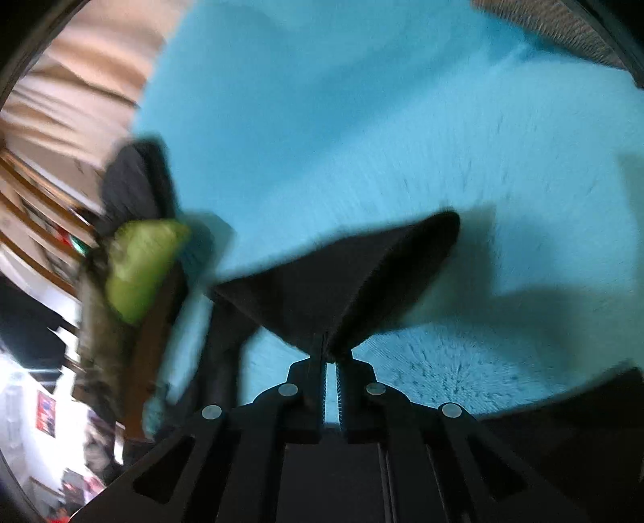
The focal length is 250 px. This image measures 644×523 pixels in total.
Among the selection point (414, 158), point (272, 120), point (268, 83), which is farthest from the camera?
point (272, 120)

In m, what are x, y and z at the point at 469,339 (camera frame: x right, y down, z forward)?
(0.085, 0.038, 0.129)

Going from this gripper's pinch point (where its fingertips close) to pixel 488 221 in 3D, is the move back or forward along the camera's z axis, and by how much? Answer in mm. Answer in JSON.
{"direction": "forward", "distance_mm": 22}

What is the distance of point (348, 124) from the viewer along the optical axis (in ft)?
1.217

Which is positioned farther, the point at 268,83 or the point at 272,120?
the point at 272,120

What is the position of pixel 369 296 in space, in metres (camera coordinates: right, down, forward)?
(0.026, 0.012, 0.153)

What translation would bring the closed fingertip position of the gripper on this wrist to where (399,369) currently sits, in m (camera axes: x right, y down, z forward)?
(0.047, 0.025, 0.024)

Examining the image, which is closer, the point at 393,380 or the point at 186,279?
the point at 393,380

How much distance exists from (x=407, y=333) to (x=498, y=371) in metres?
0.070

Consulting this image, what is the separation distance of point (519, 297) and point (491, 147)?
14.8 centimetres

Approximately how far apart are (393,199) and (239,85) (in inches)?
14.72

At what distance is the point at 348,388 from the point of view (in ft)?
0.268

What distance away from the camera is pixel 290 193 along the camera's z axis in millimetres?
471

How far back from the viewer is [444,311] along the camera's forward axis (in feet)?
0.492

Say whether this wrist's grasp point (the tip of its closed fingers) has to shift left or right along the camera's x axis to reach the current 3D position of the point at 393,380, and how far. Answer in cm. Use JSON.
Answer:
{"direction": "right", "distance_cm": 4.2}

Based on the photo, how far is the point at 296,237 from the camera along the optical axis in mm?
352

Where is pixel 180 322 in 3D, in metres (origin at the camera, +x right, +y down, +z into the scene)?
(-0.463, 0.143, 0.673)

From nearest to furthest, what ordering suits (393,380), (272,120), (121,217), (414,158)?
(393,380)
(414,158)
(272,120)
(121,217)

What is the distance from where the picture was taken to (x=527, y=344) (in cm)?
10.1

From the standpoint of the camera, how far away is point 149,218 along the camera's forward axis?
0.604 metres

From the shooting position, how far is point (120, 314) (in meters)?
0.526

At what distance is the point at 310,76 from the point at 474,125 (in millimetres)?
279

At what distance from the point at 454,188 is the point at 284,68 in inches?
13.97

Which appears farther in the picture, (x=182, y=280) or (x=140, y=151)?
(x=182, y=280)

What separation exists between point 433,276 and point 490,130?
0.172 meters

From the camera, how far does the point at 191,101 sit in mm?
367

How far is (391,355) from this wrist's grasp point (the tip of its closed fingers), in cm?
5.8
